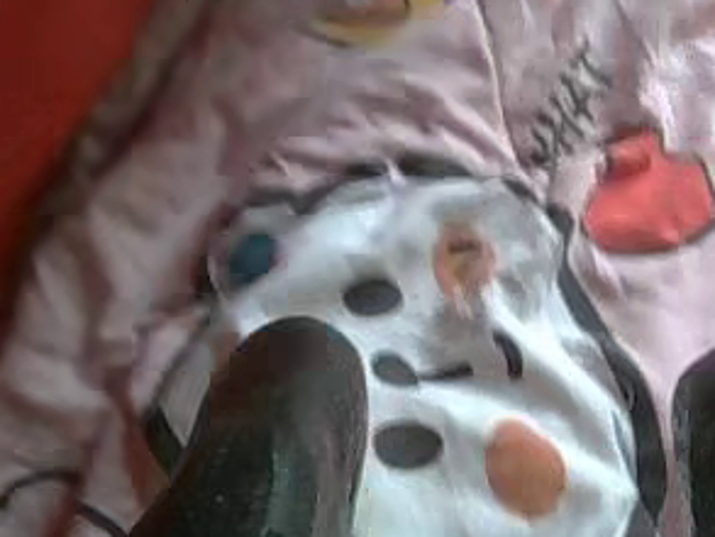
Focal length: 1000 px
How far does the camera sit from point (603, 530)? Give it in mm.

Depth: 301 mm.

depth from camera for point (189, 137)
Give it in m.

It's 0.435 m away.

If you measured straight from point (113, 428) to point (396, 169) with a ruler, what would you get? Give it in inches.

approx 5.6 in

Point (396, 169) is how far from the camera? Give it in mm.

About 383 mm from the camera.

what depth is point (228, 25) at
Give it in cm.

The camera is 49.1 cm from point (228, 25).

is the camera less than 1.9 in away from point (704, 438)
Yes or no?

no

